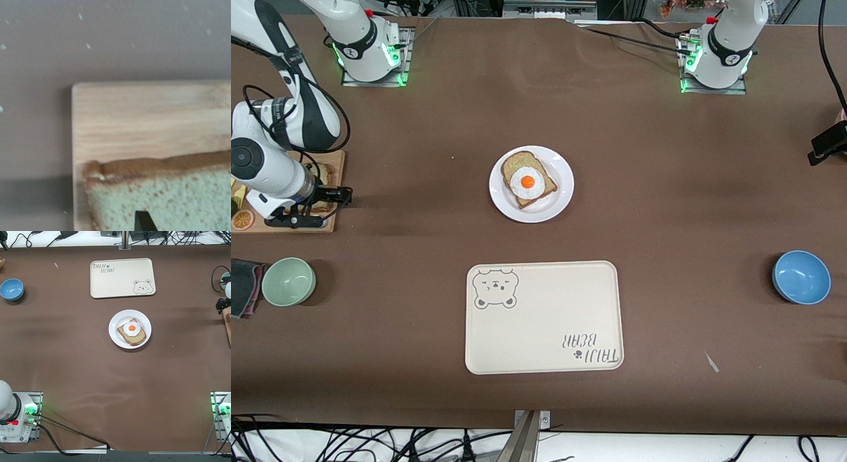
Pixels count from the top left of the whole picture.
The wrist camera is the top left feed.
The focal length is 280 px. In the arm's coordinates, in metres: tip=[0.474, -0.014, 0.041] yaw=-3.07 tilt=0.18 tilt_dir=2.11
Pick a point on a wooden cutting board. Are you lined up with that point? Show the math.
Wooden cutting board: at (150, 117)
Spot straight below the gripper: (60, 181)
Error right in the picture ~ 0.062 m
Error up in the picture ~ 0.052 m
Picture right, in the arm's axes = (cos(yaw), sin(yaw)) = (cos(-3.07), sin(-3.07)) = (-0.997, -0.072)
Picture up, in the arm's axes = (-sin(yaw), cos(yaw)) = (0.072, -0.997)
Move = error right * picture right + error up * picture up = 0.062 * (-0.997, -0.072) + 0.052 * (0.072, -0.997) = (-0.058, -0.056) m
Goal = tip + move = (0.474, -0.014) + (-0.058, -0.056) = (0.416, -0.070) m
Length of the move = sqrt((-0.058)**2 + (-0.056)**2) = 0.081 m
Lined up (within 0.02 m)? 0.081 >= 0.02, so no
